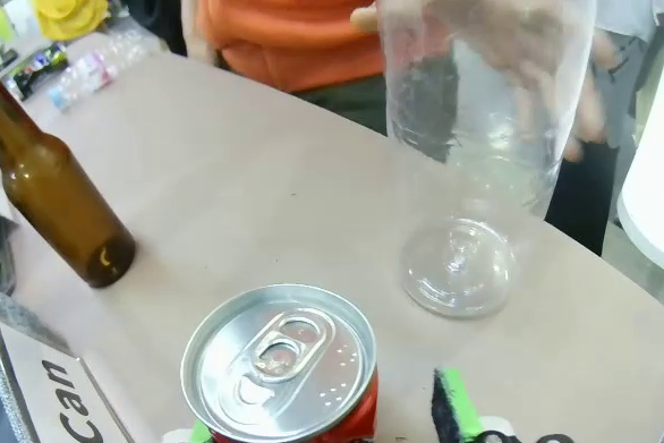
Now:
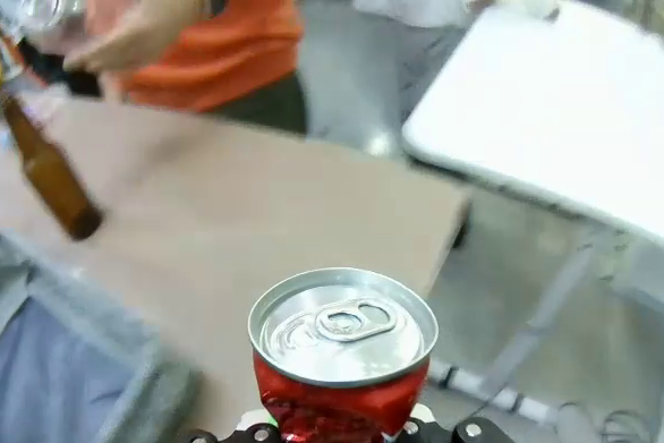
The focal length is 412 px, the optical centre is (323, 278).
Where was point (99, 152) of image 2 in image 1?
[157, 139]
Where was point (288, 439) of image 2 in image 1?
on the gripper
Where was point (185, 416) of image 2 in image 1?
out of view
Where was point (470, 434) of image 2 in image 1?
on the gripper
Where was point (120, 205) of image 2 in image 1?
[162, 241]
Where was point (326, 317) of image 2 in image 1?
moved
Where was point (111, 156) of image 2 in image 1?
[171, 150]
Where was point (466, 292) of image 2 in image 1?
hidden
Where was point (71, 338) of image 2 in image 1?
out of view
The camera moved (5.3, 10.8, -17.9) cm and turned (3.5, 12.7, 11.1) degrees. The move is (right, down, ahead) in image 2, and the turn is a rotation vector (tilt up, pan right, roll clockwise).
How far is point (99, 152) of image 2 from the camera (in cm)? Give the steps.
Same point in image 1: (157, 139)
Lens distortion: too large to triangulate
Depth by eye ≈ 52.9 cm
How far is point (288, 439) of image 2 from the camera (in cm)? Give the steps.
Same point in image 1: it moves with the camera, so can't triangulate
Depth by eye ≈ 9.9 cm
